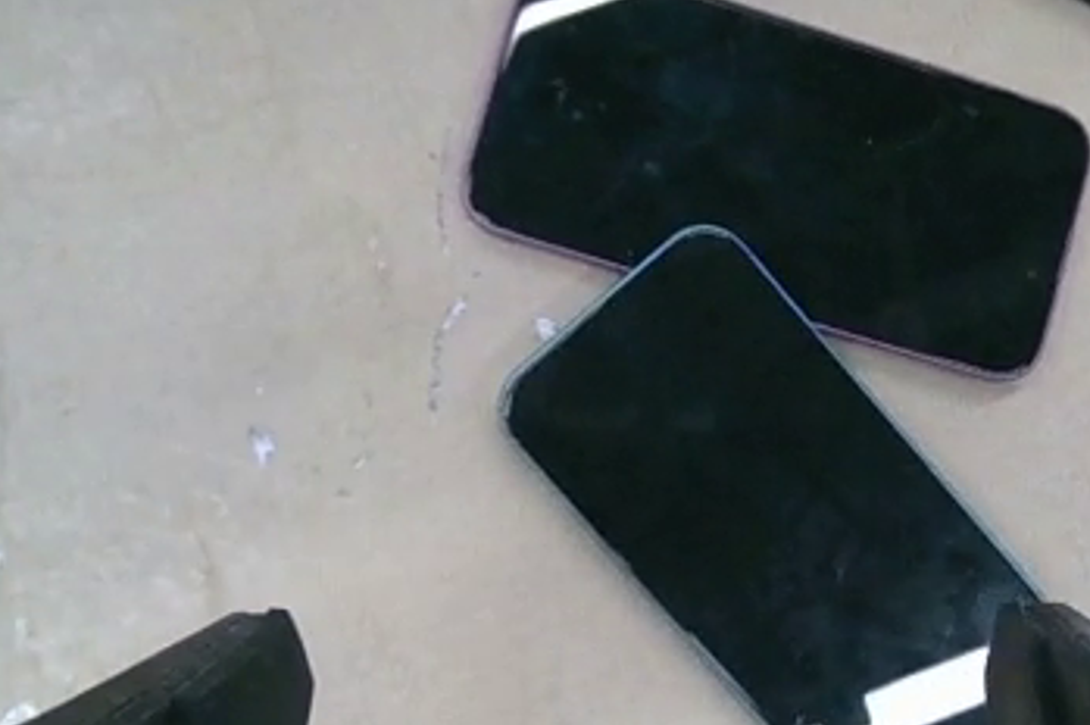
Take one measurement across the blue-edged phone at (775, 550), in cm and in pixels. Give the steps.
Real span ≈ 7.0 cm
Opposite edges: (684, 630), (903, 439)
Apparent span = √((903 − 684)² + (630 − 439)²) = 291 px
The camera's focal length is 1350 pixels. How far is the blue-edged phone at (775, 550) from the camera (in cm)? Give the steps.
Depth = focal length × real span ÷ apparent span = 1350 × 7.0 ÷ 291 = 32.5 cm
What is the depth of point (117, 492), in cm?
30.5
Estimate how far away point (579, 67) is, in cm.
31.8
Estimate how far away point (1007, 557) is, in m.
0.332
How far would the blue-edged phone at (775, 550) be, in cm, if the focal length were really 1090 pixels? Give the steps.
Depth = focal length × real span ÷ apparent span = 1090 × 7.0 ÷ 291 = 26.2 cm
